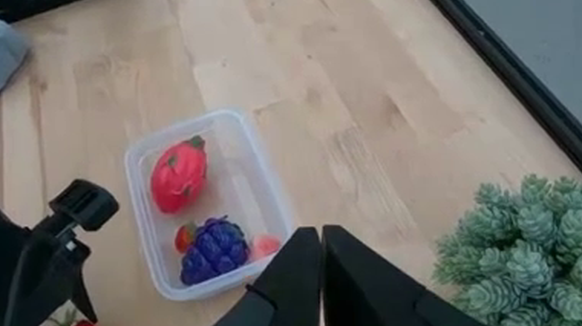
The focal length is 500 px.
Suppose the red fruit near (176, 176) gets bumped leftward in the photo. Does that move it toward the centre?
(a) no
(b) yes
(a)
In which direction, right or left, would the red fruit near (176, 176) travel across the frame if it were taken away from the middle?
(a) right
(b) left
(b)
